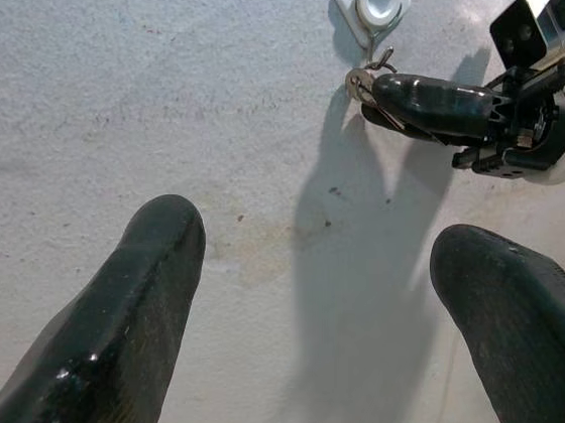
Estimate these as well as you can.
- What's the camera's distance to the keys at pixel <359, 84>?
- Maybe 24.4 cm.
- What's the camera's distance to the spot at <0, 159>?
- Maybe 19.0 cm.
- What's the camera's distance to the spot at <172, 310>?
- Maybe 7.6 cm.
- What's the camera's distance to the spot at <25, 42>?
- Maybe 17.6 cm.
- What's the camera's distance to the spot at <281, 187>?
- Maybe 26.3 cm.
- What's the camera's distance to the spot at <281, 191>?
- Maybe 26.4 cm.
